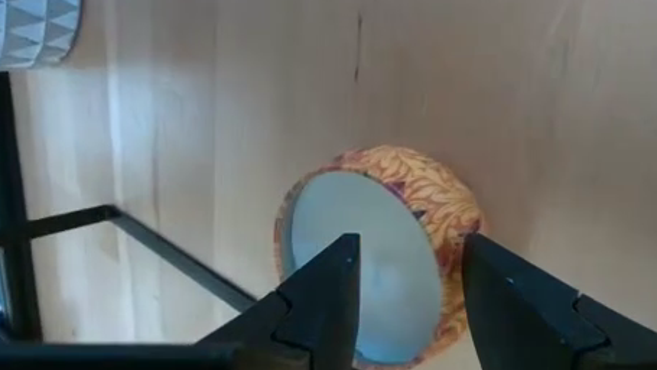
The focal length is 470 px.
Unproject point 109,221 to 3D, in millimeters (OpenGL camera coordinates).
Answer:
(-132, -22, -293)

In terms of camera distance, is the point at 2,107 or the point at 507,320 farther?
the point at 2,107

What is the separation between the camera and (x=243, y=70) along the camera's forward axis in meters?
0.187

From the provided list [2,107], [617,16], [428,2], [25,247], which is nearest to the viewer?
[617,16]

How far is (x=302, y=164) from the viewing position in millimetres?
177

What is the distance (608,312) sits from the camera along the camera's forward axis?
0.065 meters

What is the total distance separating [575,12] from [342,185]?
0.072 meters

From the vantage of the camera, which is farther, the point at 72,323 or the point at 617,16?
the point at 72,323

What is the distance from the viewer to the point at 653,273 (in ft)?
0.350

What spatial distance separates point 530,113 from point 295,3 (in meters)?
0.090

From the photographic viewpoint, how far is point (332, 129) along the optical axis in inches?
6.44

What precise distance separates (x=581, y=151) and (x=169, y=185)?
0.628 feet

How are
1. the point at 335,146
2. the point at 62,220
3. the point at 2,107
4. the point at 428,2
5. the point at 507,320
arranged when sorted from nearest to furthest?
the point at 507,320 → the point at 428,2 → the point at 335,146 → the point at 62,220 → the point at 2,107

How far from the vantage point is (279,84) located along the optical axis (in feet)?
0.577

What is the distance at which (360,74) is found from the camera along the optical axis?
5.94 inches

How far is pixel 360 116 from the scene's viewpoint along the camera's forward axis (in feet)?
0.506

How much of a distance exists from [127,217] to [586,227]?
0.242m

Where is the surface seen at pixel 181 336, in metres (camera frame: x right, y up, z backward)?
(-0.080, -0.083, -0.266)

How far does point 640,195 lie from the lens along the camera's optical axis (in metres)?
0.105

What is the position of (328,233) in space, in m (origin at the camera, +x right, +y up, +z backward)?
(0.000, -0.014, -0.132)

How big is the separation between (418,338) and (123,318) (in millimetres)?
250

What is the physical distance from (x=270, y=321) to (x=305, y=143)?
0.372 ft
